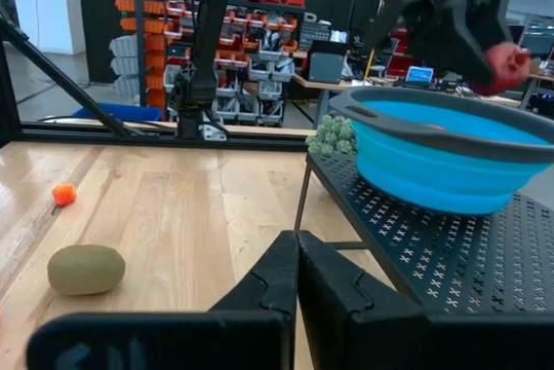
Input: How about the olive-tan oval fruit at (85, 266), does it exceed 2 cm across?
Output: Yes
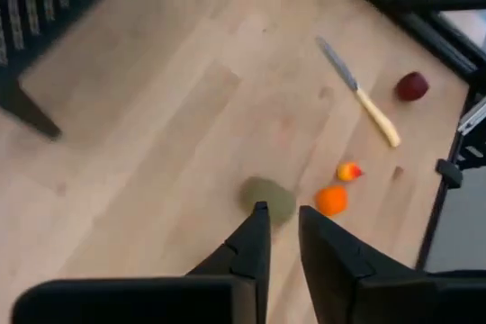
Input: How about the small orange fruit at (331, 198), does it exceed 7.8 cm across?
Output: No
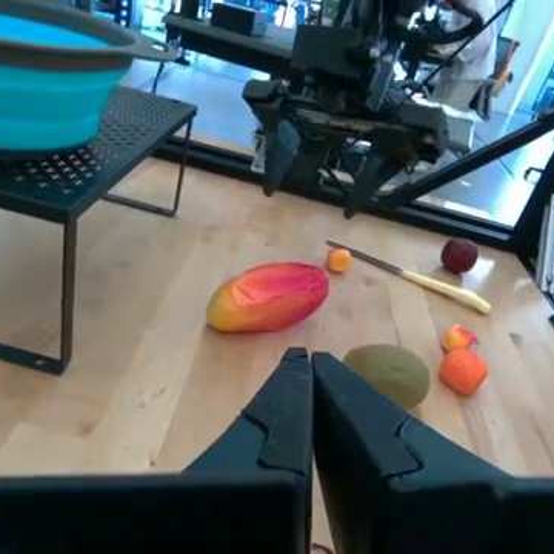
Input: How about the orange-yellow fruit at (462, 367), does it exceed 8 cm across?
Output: No
